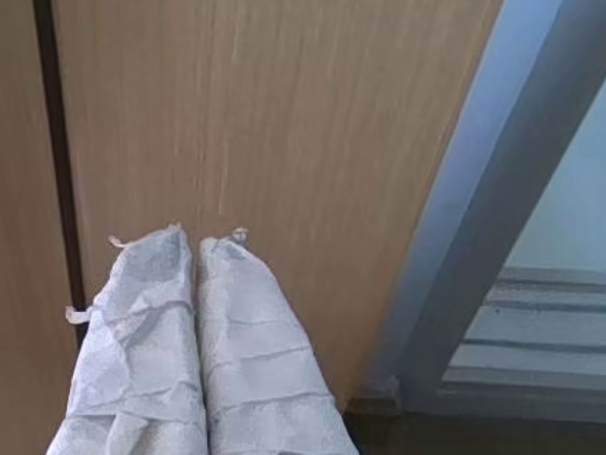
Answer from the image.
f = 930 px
how far is the spot at (412, 226) from the spot at (183, 5) in real life
A rough figure will do. -> ~16 cm
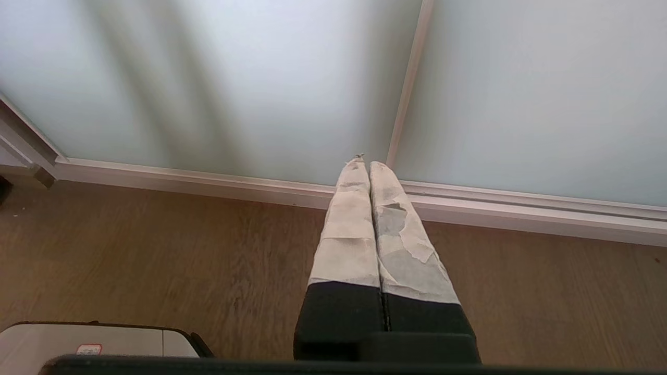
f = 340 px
how far is the spot at (614, 265) from the spot at (395, 47) in real life
A rough figure will do. -> ~78 cm
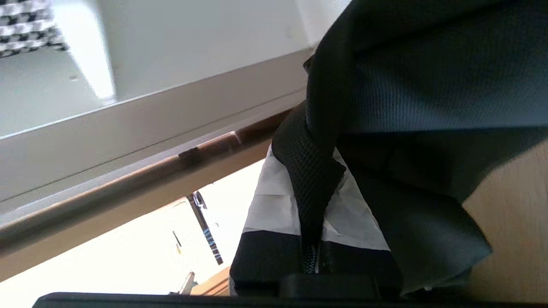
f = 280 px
how far is the spot at (17, 148) from the spot at (292, 21) in real life
A rough figure will do. -> ~54 cm
